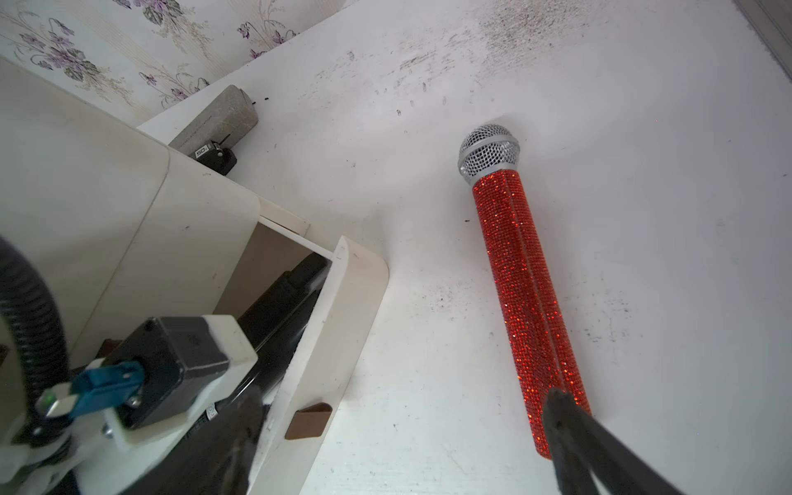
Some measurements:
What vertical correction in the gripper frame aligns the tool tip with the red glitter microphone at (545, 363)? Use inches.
2.2 inches down

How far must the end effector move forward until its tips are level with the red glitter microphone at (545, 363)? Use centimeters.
Approx. 6.8 centimeters

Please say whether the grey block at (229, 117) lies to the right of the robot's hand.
No

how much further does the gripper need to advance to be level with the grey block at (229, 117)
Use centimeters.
Approx. 36.8 centimeters

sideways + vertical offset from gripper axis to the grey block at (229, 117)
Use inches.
9.7 inches to the left, 2.5 inches up

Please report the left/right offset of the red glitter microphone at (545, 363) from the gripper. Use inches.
3.7 inches to the right

